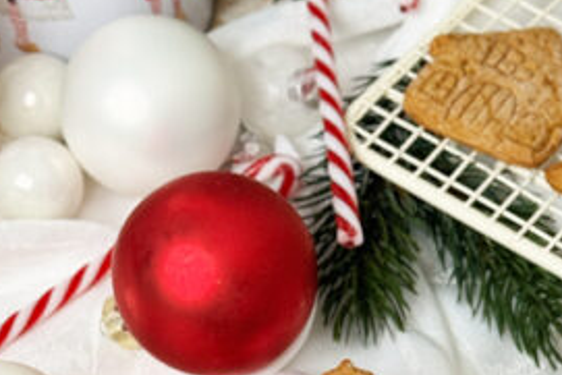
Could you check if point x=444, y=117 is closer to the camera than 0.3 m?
No
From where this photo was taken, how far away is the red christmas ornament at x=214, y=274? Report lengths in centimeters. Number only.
67
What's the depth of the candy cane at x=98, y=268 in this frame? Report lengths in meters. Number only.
0.74
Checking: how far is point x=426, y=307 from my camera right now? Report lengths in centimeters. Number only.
74
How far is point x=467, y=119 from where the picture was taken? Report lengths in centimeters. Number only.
71
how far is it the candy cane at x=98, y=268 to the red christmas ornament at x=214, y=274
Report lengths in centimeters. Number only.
8
